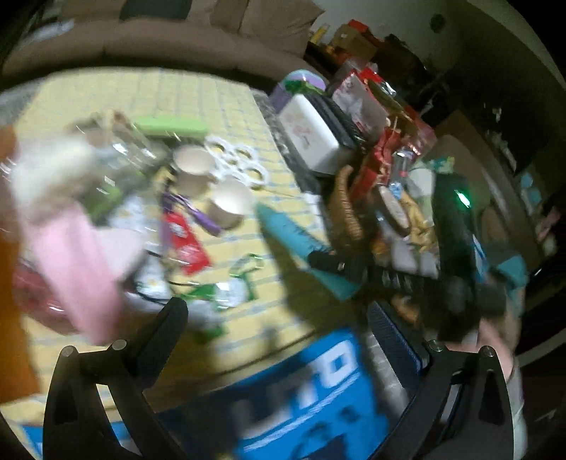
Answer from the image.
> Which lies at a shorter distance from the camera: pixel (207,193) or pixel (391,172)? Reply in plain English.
Pixel (207,193) is closer.
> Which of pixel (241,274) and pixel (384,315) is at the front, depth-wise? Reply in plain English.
Pixel (384,315) is closer to the camera.
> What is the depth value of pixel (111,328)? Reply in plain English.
Somewhere near 10.5 centimeters.
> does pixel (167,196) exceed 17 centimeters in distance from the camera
Yep.
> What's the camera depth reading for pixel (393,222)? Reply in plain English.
Somewhere near 28.8 centimeters.
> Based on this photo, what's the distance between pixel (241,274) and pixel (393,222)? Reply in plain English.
They're about 22.4 centimeters apart.
